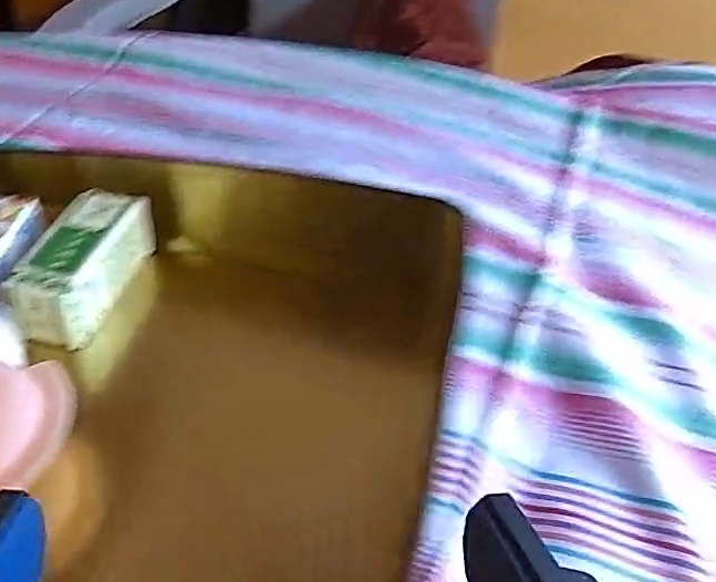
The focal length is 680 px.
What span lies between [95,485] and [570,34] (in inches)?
33.53

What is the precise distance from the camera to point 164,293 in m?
0.308

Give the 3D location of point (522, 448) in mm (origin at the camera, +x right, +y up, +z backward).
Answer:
(67, -62, -261)

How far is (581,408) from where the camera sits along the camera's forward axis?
0.901 feet

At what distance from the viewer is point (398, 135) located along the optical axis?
42.6 centimetres

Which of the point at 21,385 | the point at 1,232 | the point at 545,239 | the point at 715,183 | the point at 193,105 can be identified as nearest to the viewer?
the point at 21,385

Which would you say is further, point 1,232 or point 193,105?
point 193,105

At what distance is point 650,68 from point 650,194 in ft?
0.568

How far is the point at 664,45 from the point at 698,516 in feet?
2.529

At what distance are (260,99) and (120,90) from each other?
0.110 meters

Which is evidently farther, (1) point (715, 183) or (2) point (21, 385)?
(1) point (715, 183)

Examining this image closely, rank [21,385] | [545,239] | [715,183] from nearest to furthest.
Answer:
[21,385] < [545,239] < [715,183]

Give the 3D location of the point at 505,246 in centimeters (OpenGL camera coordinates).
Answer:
(7.7, 2.3, -34.8)

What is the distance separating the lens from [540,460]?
258 mm

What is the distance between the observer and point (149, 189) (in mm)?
314

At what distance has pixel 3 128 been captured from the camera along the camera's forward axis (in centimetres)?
43.3

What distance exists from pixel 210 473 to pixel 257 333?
73 mm

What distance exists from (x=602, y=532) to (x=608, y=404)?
6.2 centimetres

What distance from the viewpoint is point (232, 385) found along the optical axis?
0.270 m

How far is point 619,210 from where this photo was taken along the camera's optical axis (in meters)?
0.381

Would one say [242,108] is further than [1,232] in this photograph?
Yes

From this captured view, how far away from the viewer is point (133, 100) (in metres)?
0.456

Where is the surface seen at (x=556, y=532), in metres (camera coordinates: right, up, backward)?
(0.075, -0.087, -0.232)
